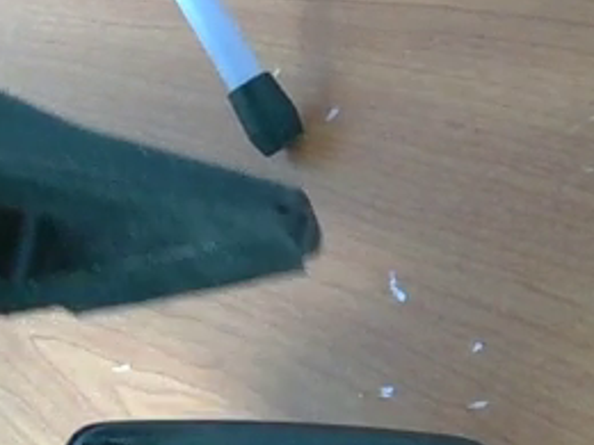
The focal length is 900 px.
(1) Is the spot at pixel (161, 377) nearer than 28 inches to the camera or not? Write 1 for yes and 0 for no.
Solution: 1
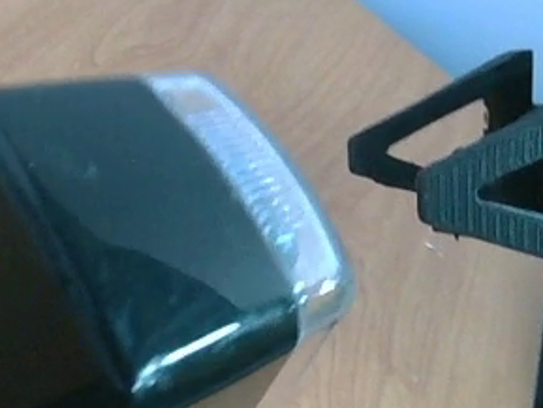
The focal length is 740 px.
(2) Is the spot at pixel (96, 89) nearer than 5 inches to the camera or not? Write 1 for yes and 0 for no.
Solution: 1
